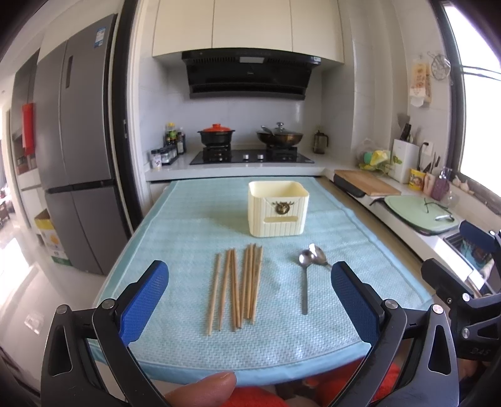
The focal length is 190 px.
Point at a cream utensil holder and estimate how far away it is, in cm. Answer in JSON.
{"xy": [277, 208], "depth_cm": 50.2}
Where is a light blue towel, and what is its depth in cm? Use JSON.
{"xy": [197, 219], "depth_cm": 63.2}
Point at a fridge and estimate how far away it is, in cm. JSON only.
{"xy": [86, 207], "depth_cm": 92.5}
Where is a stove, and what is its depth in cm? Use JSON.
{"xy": [219, 154], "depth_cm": 119.3}
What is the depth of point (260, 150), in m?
1.42
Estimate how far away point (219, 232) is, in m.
0.57
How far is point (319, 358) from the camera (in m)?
0.23
